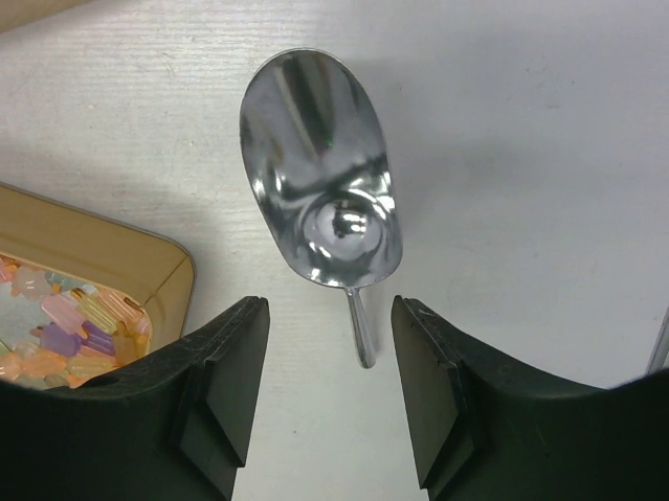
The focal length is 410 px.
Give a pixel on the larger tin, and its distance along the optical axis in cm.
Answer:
(104, 255), 20.0 cm

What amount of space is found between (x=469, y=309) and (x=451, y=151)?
95mm

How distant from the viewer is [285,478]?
1.022ft

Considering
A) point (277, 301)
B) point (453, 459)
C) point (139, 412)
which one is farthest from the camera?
point (277, 301)

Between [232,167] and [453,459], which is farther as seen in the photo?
[232,167]

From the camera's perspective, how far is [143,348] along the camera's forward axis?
0.825ft

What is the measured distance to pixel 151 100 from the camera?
0.205 metres

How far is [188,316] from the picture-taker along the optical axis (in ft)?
0.840

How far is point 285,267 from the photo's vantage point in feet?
0.786

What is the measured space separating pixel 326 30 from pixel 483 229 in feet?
0.425

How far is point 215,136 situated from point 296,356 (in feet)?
0.468

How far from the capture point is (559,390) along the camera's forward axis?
0.065 m

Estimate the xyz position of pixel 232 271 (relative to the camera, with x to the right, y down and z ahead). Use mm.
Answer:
(-60, 12, 242)

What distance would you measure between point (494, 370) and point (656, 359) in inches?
9.82

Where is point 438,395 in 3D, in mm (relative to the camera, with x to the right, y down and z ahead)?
(24, 33, 94)

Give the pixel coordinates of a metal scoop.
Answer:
(322,171)

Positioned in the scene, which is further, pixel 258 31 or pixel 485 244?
pixel 485 244

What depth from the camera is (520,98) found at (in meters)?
0.198

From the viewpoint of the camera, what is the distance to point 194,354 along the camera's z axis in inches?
3.49
